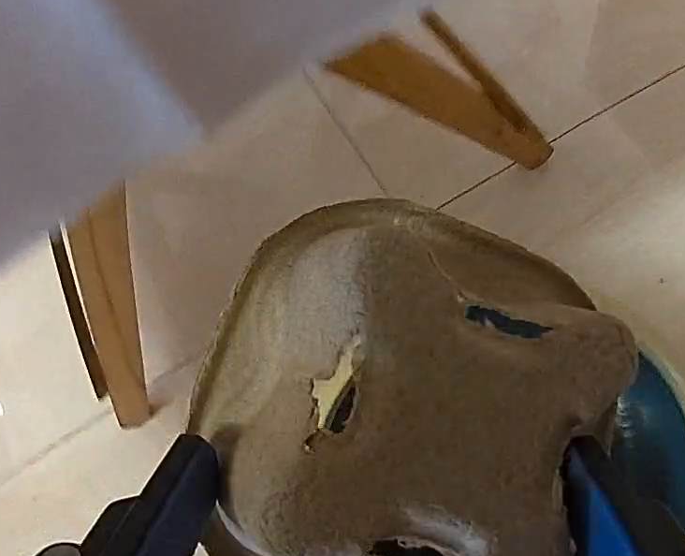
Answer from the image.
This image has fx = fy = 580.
**How far does the shoe insole at pixel (406, 409) sit from the spot at pixel (587, 458)? Measure in centimetres.**
3.4 cm

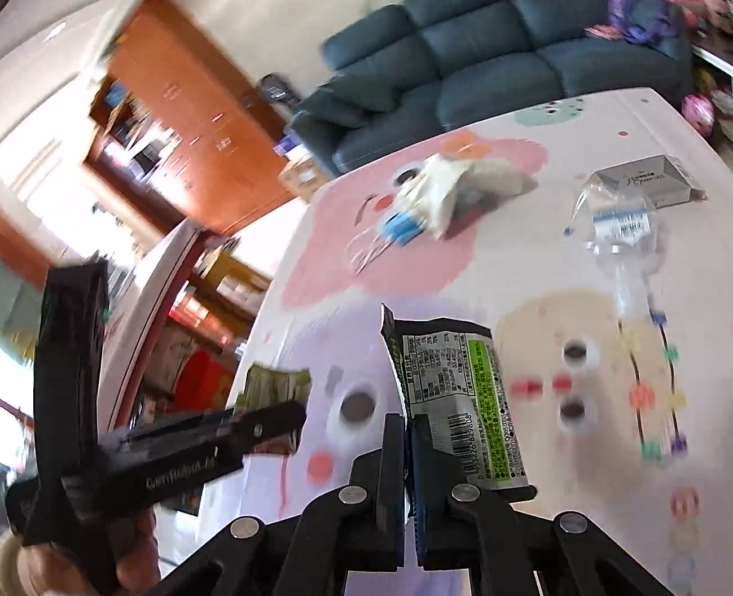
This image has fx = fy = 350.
**How far does the spot at pixel (452, 164) sit from the spot at pixel (123, 411)? Measure in centimetres.**
126.3 cm

